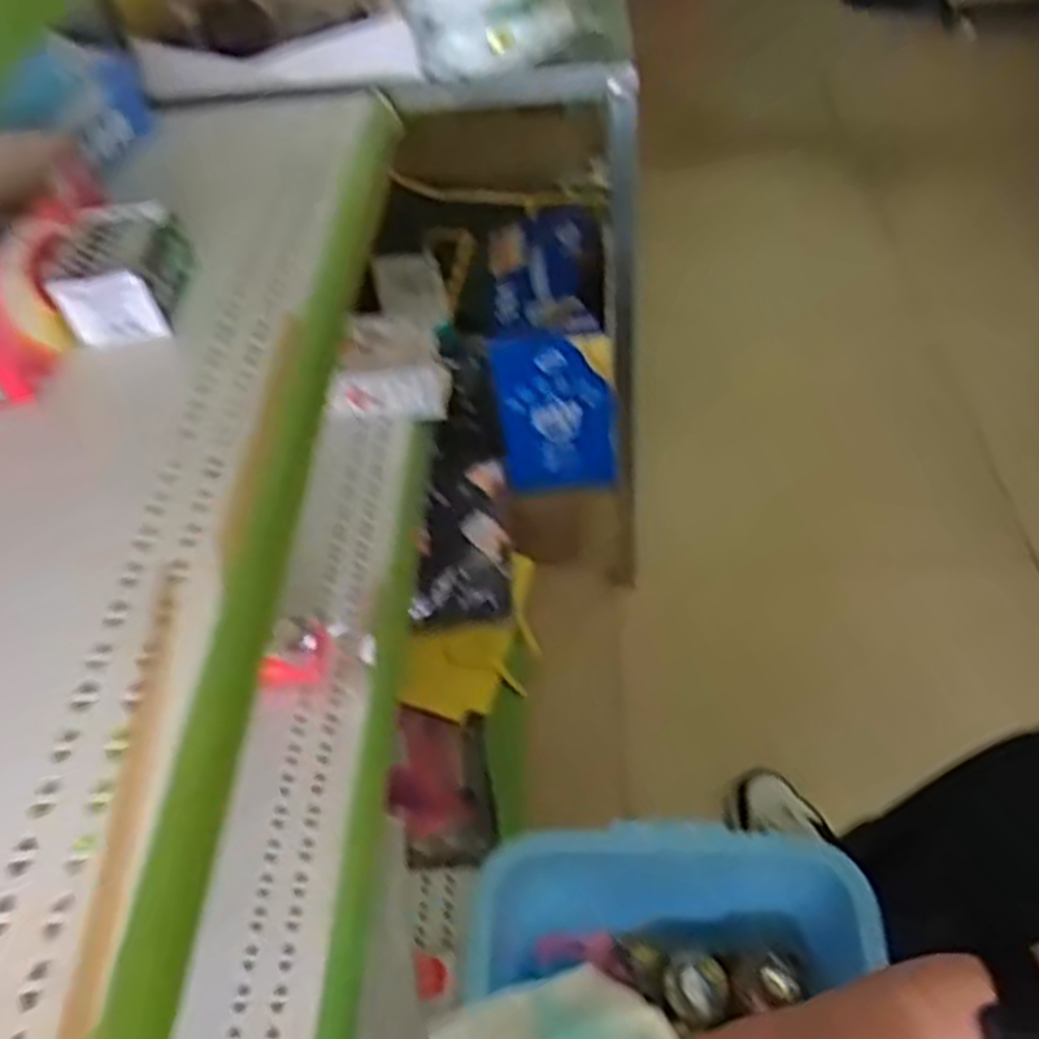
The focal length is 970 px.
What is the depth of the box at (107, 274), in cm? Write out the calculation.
Opposite edges: (39, 270), (193, 270)
Actual size ≈ 10.2 cm
Size in pixels = 193 - 39 = 154 px
Distance = focal length · actual size / size in pixels = 970 · 10.2 / 154 = 64.2 cm
